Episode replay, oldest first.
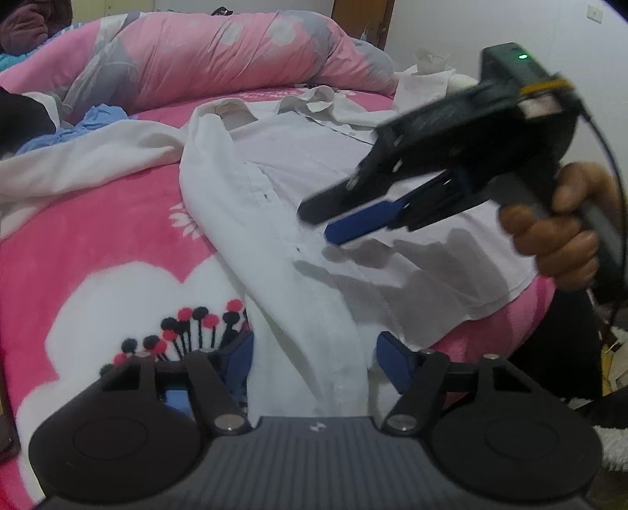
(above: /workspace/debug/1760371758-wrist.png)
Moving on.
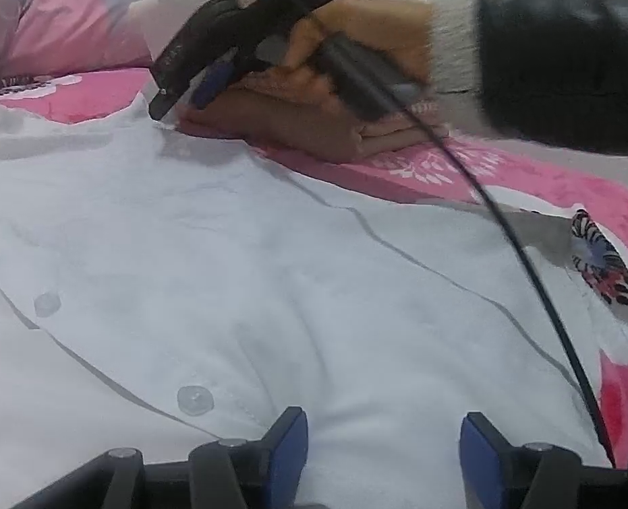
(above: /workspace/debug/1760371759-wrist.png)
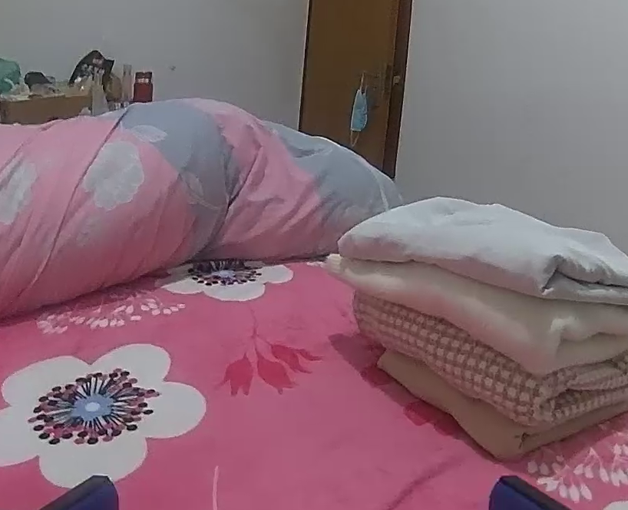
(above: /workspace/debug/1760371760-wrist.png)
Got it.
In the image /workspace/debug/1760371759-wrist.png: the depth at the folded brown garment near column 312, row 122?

17.4 inches

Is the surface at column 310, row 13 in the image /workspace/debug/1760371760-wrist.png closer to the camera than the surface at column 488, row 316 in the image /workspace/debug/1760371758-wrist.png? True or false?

False

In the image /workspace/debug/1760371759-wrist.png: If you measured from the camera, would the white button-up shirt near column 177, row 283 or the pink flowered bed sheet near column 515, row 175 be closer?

The white button-up shirt

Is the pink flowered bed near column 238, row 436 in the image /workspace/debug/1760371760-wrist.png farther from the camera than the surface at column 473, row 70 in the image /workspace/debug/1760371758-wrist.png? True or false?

False

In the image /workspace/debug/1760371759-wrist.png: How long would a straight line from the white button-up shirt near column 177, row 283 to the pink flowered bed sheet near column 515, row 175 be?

14.9 inches

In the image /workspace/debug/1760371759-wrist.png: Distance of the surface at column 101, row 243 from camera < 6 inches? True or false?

False

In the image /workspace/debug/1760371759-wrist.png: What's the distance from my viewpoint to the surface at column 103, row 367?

6.3 inches

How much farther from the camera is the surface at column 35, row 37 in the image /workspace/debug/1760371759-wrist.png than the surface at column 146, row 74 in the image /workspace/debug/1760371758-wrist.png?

8.7 inches

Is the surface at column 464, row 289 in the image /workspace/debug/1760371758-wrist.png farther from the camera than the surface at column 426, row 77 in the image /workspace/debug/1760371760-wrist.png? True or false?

False

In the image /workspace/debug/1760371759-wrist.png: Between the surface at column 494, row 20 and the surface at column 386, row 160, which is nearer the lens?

The surface at column 494, row 20

